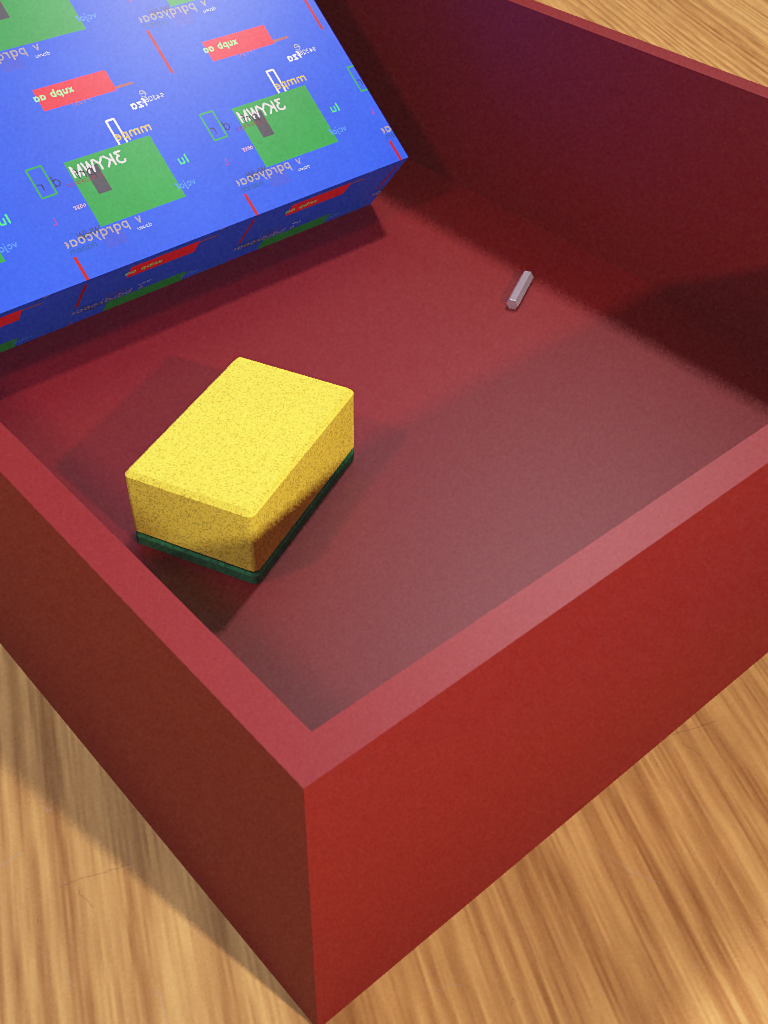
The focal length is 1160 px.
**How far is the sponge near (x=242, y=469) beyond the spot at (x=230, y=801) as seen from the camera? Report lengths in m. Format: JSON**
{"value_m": 0.153}

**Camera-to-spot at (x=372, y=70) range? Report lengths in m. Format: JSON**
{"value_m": 0.727}

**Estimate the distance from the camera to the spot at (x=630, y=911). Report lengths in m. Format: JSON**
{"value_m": 0.360}

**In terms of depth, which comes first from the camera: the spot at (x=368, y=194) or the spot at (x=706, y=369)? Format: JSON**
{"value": "spot at (x=706, y=369)"}

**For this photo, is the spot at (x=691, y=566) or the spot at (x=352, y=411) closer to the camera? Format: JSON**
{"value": "spot at (x=691, y=566)"}

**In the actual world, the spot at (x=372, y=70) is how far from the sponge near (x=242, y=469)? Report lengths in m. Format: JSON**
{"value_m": 0.384}

